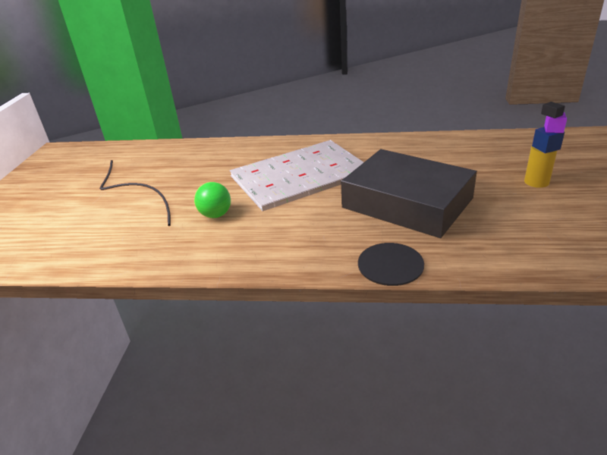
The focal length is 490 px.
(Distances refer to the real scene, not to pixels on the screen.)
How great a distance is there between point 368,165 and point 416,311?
0.96 m

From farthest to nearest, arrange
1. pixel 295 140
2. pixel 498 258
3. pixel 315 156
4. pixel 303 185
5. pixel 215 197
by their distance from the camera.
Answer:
pixel 295 140 > pixel 315 156 > pixel 303 185 > pixel 215 197 > pixel 498 258

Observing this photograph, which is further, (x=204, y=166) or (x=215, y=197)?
(x=204, y=166)

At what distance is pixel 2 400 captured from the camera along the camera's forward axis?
111.2cm

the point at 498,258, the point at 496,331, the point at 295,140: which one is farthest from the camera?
the point at 496,331

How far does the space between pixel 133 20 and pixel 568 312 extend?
196.0 centimetres

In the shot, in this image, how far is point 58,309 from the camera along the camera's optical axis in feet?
4.32

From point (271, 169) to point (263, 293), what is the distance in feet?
1.17

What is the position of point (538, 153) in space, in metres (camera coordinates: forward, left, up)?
(0.875, -0.423, 0.133)

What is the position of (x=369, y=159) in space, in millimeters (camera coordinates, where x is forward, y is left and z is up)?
(927, -125, 130)

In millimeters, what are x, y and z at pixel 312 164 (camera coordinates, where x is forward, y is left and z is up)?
(1025, -20, 132)

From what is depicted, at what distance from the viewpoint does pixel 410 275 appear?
727mm

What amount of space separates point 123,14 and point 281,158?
4.018 feet

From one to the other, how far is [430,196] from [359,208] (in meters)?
0.13

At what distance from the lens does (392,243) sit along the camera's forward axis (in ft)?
2.61

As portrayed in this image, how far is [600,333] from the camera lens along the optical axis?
158.6 cm

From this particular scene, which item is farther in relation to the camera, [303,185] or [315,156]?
[315,156]

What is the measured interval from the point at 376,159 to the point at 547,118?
1.001ft

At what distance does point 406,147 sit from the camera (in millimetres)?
1087

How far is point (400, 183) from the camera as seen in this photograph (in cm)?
84.3

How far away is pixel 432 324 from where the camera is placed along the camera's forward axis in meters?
1.67

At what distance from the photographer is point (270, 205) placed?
3.005 feet

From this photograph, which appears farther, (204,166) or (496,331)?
(496,331)
